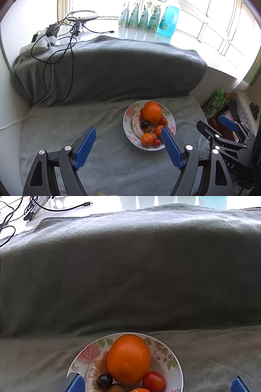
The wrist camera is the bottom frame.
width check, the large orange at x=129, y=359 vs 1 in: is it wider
yes

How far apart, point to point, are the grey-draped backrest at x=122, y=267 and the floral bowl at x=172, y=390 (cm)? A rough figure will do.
20

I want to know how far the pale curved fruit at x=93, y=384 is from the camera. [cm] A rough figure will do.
28

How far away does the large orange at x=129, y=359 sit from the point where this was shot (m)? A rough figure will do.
0.28

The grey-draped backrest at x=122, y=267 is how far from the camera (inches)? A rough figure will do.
12

